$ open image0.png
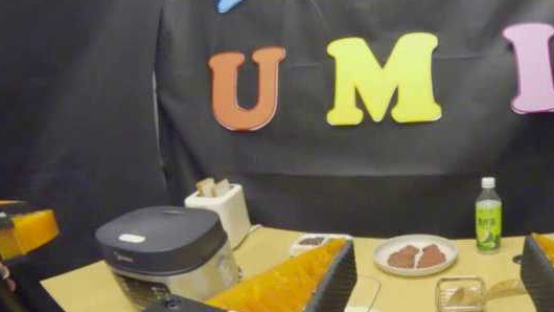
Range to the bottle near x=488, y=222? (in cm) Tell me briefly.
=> The bottle near x=488, y=222 is at a depth of 64.7 cm.
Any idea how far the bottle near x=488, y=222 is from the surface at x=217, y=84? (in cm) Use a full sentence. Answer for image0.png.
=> In the real scene, the bottle near x=488, y=222 and the surface at x=217, y=84 are separated by 103.4 cm, point to point.
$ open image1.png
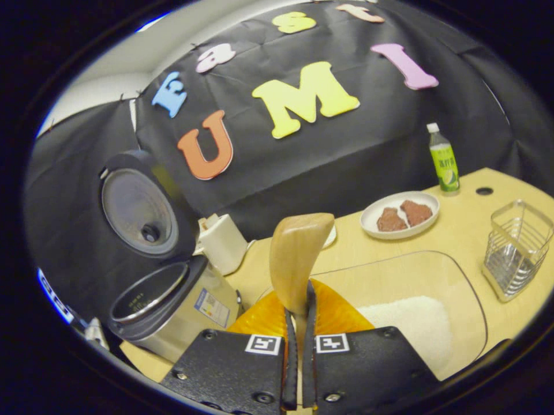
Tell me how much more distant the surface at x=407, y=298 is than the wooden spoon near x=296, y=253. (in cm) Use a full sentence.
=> From the viewpoint, the surface at x=407, y=298 is farther than the wooden spoon near x=296, y=253 by approximately 10.3 cm.
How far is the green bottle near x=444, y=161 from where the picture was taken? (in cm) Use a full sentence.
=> From the viewpoint of this photo, the green bottle near x=444, y=161 is 30.6 cm away.
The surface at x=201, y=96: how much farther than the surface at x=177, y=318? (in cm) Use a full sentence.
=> Relative to the surface at x=177, y=318, the surface at x=201, y=96 is further back by 55.8 cm.
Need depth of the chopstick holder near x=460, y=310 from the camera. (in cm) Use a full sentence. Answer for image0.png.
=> The picture puts the chopstick holder near x=460, y=310 at a depth of 37.5 cm.
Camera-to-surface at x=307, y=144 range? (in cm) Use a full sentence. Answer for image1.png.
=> The distance from the camera to the surface at x=307, y=144 is 63.8 cm.
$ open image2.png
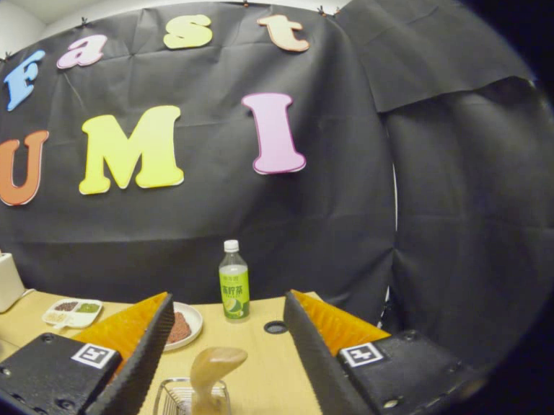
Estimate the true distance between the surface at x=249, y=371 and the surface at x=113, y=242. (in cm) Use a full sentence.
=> A straight line from the surface at x=249, y=371 to the surface at x=113, y=242 would be 57.3 cm long.
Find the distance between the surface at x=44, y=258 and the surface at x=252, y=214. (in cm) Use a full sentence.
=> Taking depth into account, the surface at x=44, y=258 and the surface at x=252, y=214 are 76.3 cm apart.
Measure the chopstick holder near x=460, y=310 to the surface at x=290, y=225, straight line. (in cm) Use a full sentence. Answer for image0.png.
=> In the real scene, the chopstick holder near x=460, y=310 and the surface at x=290, y=225 are separated by 80.4 cm, point to point.
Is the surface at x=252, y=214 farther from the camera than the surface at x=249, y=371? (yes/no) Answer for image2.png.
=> yes
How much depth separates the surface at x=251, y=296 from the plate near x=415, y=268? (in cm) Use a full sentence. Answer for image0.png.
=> From the camera, the plate near x=415, y=268 is more distant than the surface at x=251, y=296 by 54.5 cm.
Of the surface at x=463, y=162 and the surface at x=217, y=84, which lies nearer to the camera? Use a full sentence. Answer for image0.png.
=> Comparing the surface at x=463, y=162 with the surface at x=217, y=84, the nearer to the camera is the surface at x=463, y=162.
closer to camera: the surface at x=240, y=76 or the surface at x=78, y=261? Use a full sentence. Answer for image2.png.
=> From the camera's viewpoint, the closer of the surface at x=240, y=76 and the surface at x=78, y=261 is the surface at x=78, y=261.
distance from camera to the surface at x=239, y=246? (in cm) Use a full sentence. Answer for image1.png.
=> Measured from the camera, the surface at x=239, y=246 is 60.7 cm away.
